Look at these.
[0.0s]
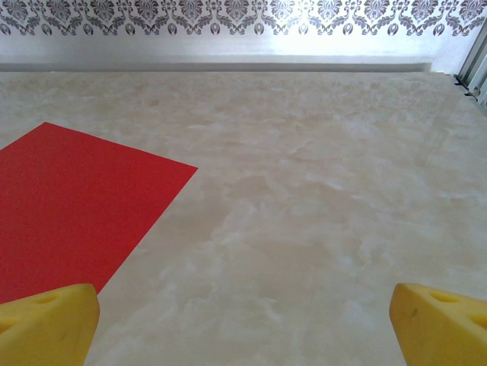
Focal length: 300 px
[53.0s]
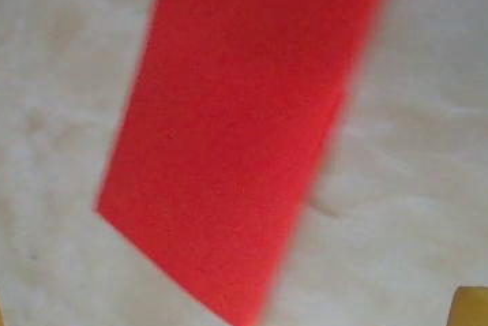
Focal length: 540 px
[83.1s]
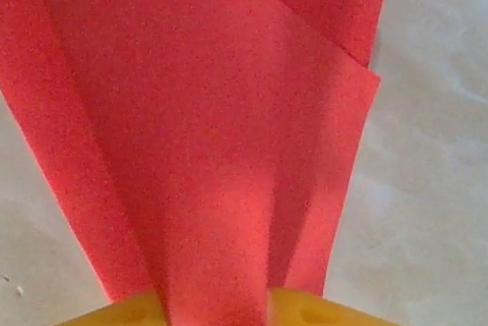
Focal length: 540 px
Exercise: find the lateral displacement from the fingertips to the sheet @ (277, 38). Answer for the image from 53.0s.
The TCP must translate sideways to align with the sheet @ (277, 38), by 2.0 cm right.
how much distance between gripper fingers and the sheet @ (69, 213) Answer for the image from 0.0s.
The sheet @ (69, 213) lies roughly 20.0 cm from the fingertips.
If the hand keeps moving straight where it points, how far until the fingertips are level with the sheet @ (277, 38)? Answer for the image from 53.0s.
The sheet @ (277, 38) lies ahead of the gripper tips, along the gripper axis, by 11.9 cm.
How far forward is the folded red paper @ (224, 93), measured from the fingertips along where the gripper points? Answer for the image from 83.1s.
The remaining forward travel before the fingers are even with the folded red paper @ (224, 93) is 2.7 cm.
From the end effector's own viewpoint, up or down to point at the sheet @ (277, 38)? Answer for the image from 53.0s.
In the wrist camera image, pointing straight at the sheet @ (277, 38) requires the gripper to move up.
